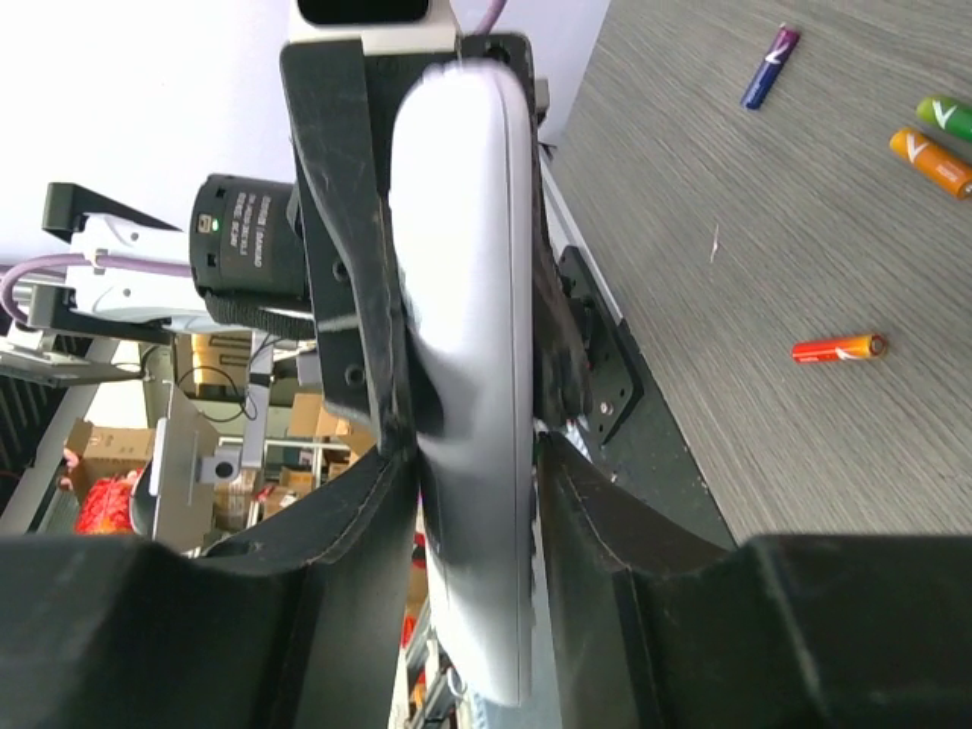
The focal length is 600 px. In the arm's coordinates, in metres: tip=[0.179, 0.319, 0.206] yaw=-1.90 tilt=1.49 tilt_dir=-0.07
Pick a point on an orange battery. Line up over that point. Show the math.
Orange battery: pixel (869, 345)
Where the gripper would land: right of the picture
Error right in the picture ≈ -0.024 m
Error up in the picture ≈ 0.067 m
Picture right, in the arm's axes = (cos(yaw), sin(yaw)) = (cos(-1.90), sin(-1.90)) = (-0.323, -0.946)
Picture up, in the arm's axes = (-sin(yaw), cos(yaw)) = (0.946, -0.323)
Move = error right × picture right + error up × picture up = -0.024 × (-0.323, -0.946) + 0.067 × (0.946, -0.323) = (0.071, 0.001) m
Target = tip + move = (0.179, 0.319) + (0.071, 0.001) = (0.250, 0.320) m
Length of the move = √(0.071² + 0.001²) = 0.071 m
Lined up already (within 0.02 m)? 0.071 ≥ 0.02, so no
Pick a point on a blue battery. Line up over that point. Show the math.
Blue battery: pixel (784, 41)
Where the gripper would land: right of the picture
Error right in the picture ≈ -0.019 m
Error up in the picture ≈ 0.247 m
Picture right, in the arm's axes = (cos(yaw), sin(yaw)) = (cos(-1.90), sin(-1.90)) = (-0.323, -0.946)
Picture up, in the arm's axes = (-sin(yaw), cos(yaw)) = (0.946, -0.323)
Move = error right × picture right + error up × picture up = -0.019 × (-0.323, -0.946) + 0.247 × (0.946, -0.323) = (0.240, -0.062) m
Target = tip + move = (0.179, 0.319) + (0.240, -0.062) = (0.419, 0.257) m
Length of the move = √(0.240² + (-0.062)²) = 0.248 m
Lined up already (within 0.02 m)? 0.248 ≥ 0.02, so no
